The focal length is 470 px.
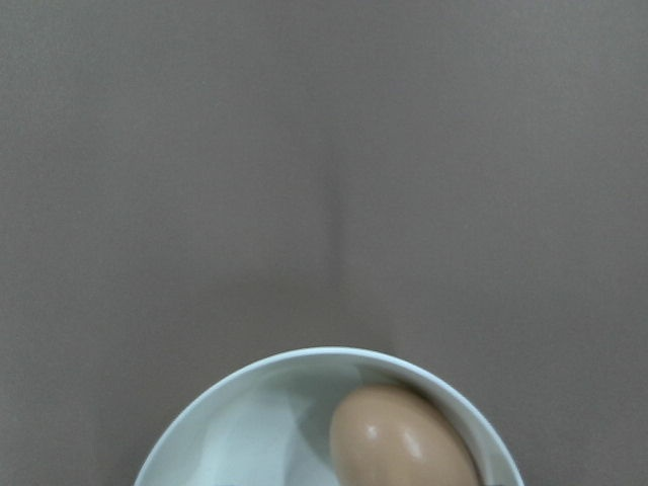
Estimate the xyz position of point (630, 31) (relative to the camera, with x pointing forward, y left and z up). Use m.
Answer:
(0.196, -0.128, 0.090)

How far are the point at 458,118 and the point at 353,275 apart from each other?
0.252 feet

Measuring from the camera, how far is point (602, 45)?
7.70 inches

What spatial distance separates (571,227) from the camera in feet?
0.621

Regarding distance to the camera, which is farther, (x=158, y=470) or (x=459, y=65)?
(x=459, y=65)

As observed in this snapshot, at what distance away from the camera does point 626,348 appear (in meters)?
0.186

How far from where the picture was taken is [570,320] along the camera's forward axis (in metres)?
0.186

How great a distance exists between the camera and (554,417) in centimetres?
18.3

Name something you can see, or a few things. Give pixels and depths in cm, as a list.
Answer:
- white bowl (305, 354): 16.1 cm
- light-brown egg (403, 438): 15.0 cm

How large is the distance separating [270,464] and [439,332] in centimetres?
8.2

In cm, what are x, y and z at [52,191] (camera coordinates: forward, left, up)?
(18.8, 10.9, 2.2)

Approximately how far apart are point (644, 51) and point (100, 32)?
0.226m

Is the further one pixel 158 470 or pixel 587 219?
pixel 587 219

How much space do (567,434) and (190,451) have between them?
0.142 m

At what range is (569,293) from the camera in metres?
0.187

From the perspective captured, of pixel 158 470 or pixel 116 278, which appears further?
pixel 116 278

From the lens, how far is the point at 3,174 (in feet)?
0.616

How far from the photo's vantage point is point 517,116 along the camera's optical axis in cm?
19.3
